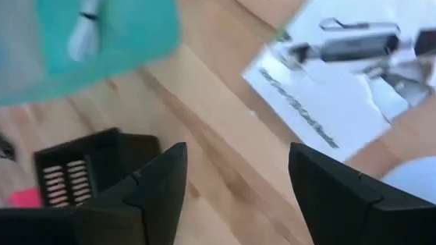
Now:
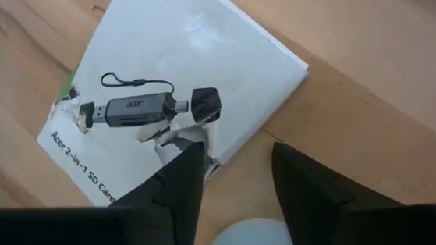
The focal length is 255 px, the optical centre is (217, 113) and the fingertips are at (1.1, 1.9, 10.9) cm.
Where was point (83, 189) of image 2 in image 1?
[282, 115]
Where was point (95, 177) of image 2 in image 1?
[299, 104]
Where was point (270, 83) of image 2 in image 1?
out of view
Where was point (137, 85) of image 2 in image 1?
[359, 27]
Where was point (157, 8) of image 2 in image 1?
out of view
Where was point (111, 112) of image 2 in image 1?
[328, 50]
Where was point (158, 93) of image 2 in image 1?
[381, 33]
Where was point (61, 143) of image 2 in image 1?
[268, 76]
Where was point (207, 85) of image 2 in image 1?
[434, 25]
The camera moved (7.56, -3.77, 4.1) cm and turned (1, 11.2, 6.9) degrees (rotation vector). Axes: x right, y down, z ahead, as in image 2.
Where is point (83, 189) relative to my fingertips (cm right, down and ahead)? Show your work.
Match in image 1: (282, 115)
Lens distortion: small
With the camera's turn undone = (282, 115) rotated by (-1, -11.2, -6.9) degrees = (231, 115)
Parallax in x = 231 - 83 = 148 px
Pixels from centre = 231 - 217 = 14 px
Depth = (focal length * move right - pixels from centre * move ahead) / parallax = (255 * 7.56 - 14 * 4.1) / 148 = (1927.8 - 57.4) / 148 = 1870.4 / 148 = 12.6 cm
Right of the camera = (x - centre x) * depth / focal length = (83 - 217) * 12.6 / 255 = -6.6 cm
Down from the camera = (y - centre y) * depth / focal length = (189 - 113) * 12.6 / 255 = 3.8 cm
From the fingertips = (right, down, depth) - fingertips = (-6.6, 3.8, 12.6) - (1.1, 1.9, 10.9) = (-7.7, 1.9, 1.7) cm
Between the fingers? no
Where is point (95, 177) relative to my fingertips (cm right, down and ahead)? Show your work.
Match in image 1: (299, 104)
Lens distortion: small
With the camera's turn undone = (299, 104) rotated by (-1, -11.2, -6.9) degrees = (245, 102)
Parallax in x = 245 - 95 = 150 px
Pixels from centre = 245 - 217 = 28 px
Depth = (focal length * move right - pixels from centre * move ahead) / parallax = (255 * 7.56 - 28 * 4.1) / 150 = (1927.8 - 114.8) / 150 = 1813 / 150 = 12.1 cm
Right of the camera = (x - centre x) * depth / focal length = (95 - 217) * 12.1 / 255 = -5.8 cm
Down from the camera = (y - centre y) * depth / focal length = (177 - 113) * 12.1 / 255 = 3.0 cm
From the fingertips = (right, down, depth) - fingertips = (-5.8, 3.0, 12.1) - (1.1, 1.9, 10.9) = (-6.9, 1.1, 1.2) cm
Between the fingers? no
